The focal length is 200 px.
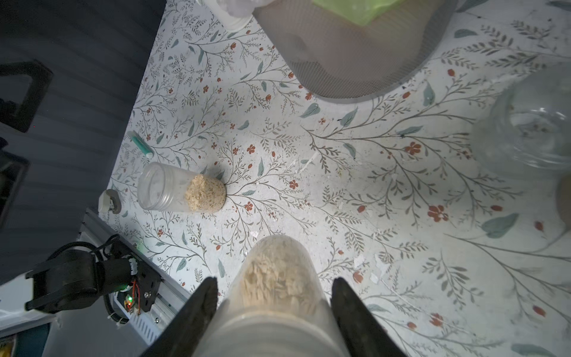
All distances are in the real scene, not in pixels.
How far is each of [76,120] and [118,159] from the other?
5.24 inches

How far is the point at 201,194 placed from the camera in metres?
0.321

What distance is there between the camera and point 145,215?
1.548ft

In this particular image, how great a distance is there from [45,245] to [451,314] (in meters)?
0.883

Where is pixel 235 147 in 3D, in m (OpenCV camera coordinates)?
(-0.077, -0.050, 0.381)

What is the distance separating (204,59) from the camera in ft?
1.542

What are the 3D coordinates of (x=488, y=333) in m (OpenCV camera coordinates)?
(0.205, 0.142, 0.194)

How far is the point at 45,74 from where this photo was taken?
16.3cm

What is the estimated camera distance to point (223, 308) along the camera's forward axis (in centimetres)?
7.9

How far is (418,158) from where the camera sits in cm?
24.4

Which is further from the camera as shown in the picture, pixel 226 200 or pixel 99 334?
pixel 99 334

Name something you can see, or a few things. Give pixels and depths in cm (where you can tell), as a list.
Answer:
- narrow clear jar (275, 293)
- green pen cap (141, 148): 51.2 cm

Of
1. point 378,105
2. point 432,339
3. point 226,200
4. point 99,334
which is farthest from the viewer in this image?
point 99,334

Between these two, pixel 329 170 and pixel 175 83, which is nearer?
pixel 329 170

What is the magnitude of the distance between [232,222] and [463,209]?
316 millimetres

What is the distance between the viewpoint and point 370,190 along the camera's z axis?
26.2cm

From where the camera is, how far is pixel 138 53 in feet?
2.023

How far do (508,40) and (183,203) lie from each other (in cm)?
44.4
